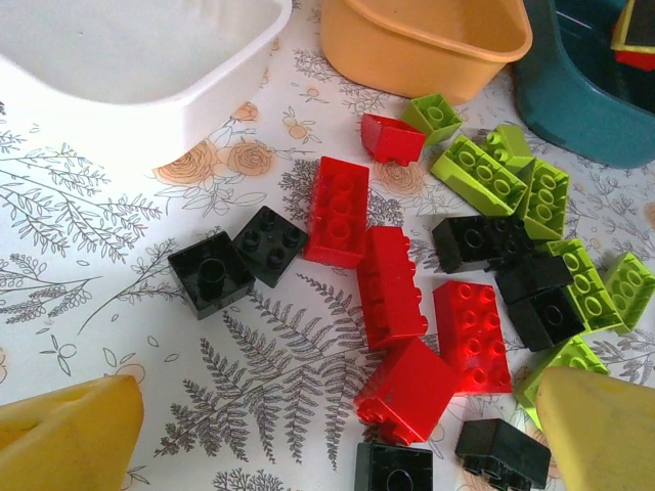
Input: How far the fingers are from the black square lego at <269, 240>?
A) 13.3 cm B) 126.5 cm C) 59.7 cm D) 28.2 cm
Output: A)
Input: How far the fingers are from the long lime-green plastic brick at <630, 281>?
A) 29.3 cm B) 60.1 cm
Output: A)
